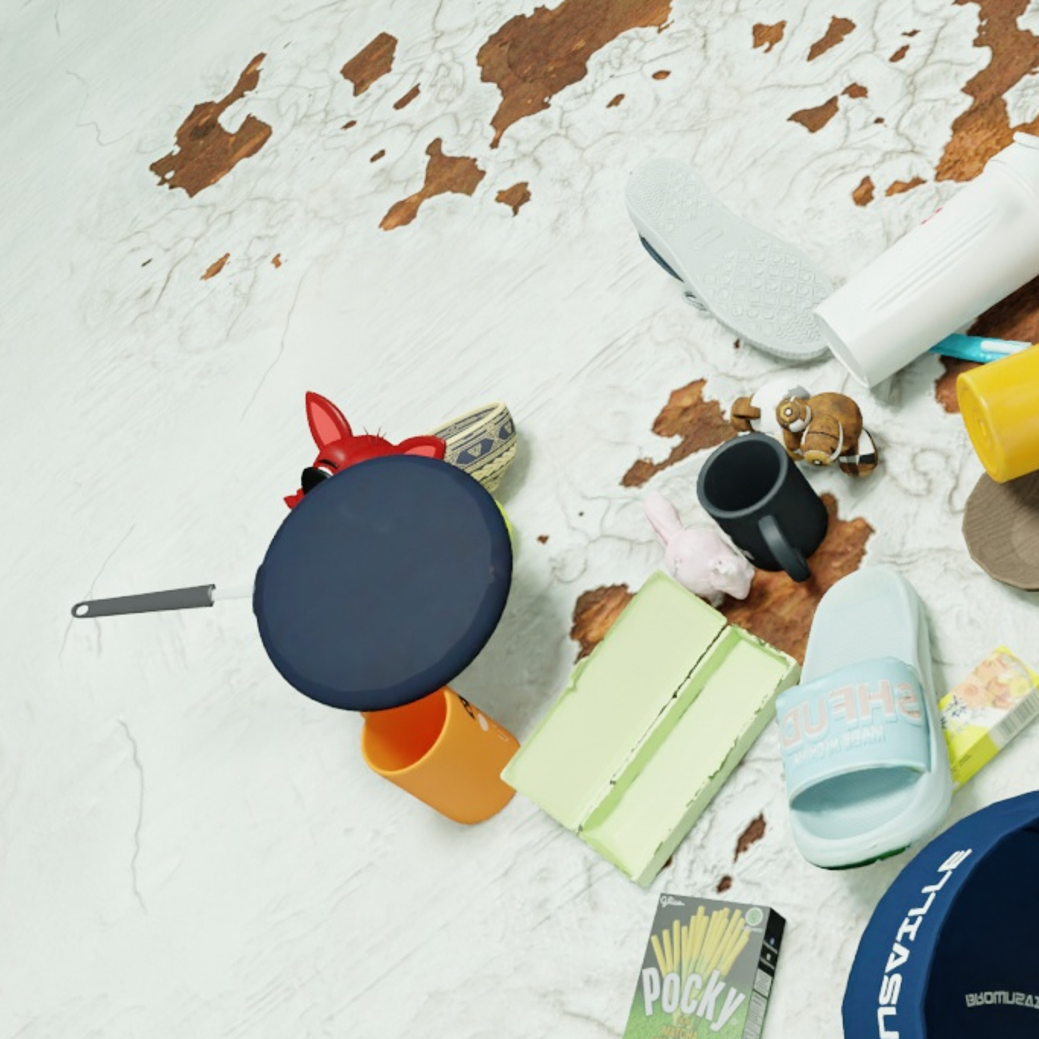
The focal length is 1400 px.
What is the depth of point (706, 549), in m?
0.999
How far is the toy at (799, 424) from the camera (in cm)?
103.1
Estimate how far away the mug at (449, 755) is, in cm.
102.3
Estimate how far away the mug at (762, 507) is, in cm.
99.7
